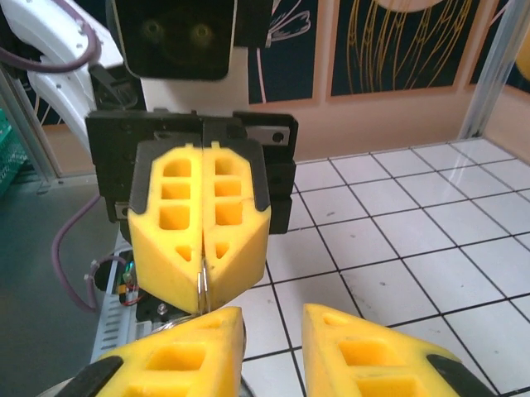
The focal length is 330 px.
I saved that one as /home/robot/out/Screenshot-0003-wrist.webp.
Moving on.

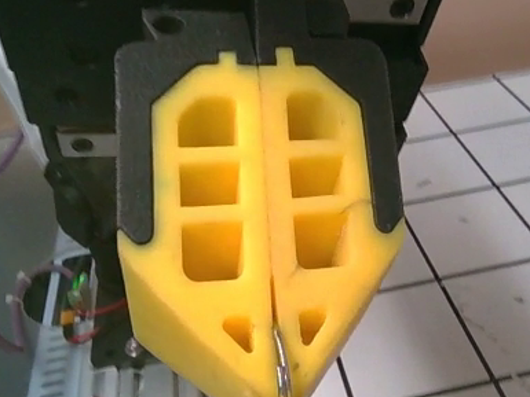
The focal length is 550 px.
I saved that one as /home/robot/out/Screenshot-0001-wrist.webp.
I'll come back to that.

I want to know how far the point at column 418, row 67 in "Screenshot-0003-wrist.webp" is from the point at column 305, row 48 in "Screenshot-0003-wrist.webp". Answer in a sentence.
The vector from the point at column 418, row 67 in "Screenshot-0003-wrist.webp" to the point at column 305, row 48 in "Screenshot-0003-wrist.webp" has a length of 27.5 cm.
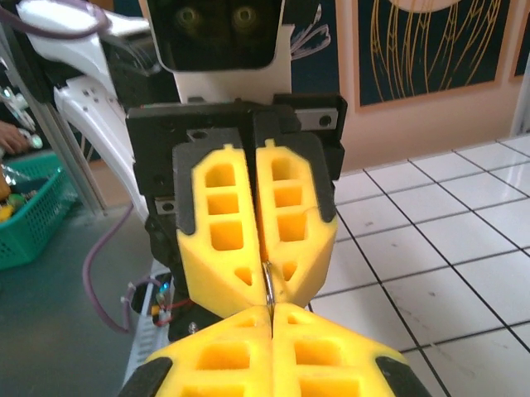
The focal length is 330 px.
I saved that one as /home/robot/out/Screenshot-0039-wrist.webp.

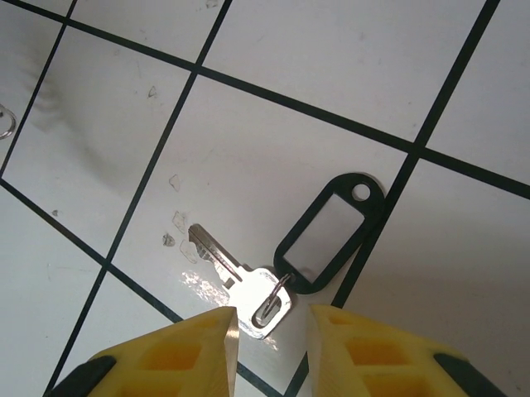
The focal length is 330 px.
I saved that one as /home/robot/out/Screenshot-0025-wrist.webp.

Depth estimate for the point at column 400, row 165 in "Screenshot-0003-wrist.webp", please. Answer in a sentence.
The camera is separated from the point at column 400, row 165 in "Screenshot-0003-wrist.webp" by 70.2 cm.
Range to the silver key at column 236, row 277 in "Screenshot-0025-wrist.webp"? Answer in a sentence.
Looking through the camera, the silver key at column 236, row 277 in "Screenshot-0025-wrist.webp" is about 12.8 cm away.
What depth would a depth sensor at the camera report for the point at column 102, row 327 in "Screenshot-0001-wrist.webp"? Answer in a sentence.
Relative to the camera, the point at column 102, row 327 in "Screenshot-0001-wrist.webp" sits at a depth of 42.9 cm.
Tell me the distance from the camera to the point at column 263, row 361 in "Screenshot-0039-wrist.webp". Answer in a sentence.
Looking through the camera, the point at column 263, row 361 in "Screenshot-0039-wrist.webp" is about 6.2 cm away.
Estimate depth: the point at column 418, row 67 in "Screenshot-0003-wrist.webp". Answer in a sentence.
From the lens, the point at column 418, row 67 in "Screenshot-0003-wrist.webp" is about 73.0 cm away.
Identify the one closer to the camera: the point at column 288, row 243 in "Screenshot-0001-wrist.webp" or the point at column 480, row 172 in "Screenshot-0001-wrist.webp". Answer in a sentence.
Of the point at column 480, row 172 in "Screenshot-0001-wrist.webp" and the point at column 288, row 243 in "Screenshot-0001-wrist.webp", the one nearer the lens is the point at column 288, row 243 in "Screenshot-0001-wrist.webp".
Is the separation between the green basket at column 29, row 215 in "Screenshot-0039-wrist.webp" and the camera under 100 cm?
yes
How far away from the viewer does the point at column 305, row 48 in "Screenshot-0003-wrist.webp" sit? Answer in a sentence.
The camera sees the point at column 305, row 48 in "Screenshot-0003-wrist.webp" at a depth of 65.6 cm.
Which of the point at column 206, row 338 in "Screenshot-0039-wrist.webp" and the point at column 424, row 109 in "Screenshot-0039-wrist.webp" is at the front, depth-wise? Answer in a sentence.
In the depth comparison of the point at column 206, row 338 in "Screenshot-0039-wrist.webp" and the point at column 424, row 109 in "Screenshot-0039-wrist.webp", the closer one is the point at column 206, row 338 in "Screenshot-0039-wrist.webp".
